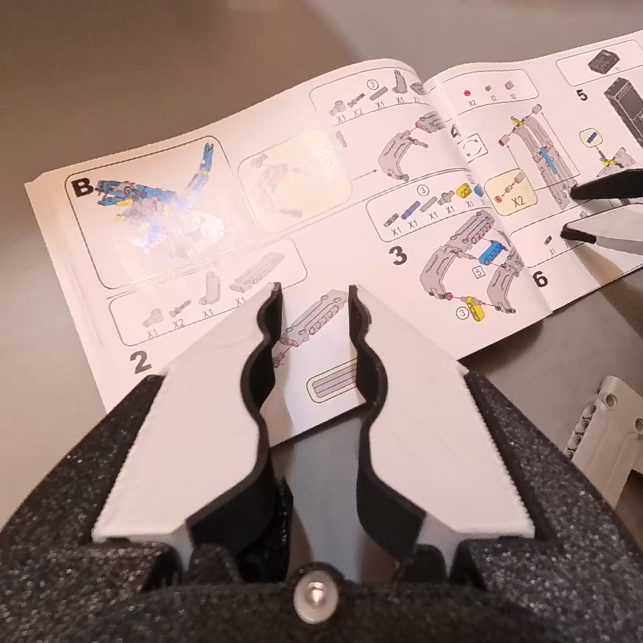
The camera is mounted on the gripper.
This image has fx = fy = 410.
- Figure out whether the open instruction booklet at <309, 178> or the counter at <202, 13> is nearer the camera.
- The open instruction booklet
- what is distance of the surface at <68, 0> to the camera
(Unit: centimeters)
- 18.0cm
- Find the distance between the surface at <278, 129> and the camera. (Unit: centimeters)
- 16.7cm
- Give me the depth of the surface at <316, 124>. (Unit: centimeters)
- 16.7cm
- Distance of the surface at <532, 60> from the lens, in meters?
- 0.230m
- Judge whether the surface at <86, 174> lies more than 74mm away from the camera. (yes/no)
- Yes
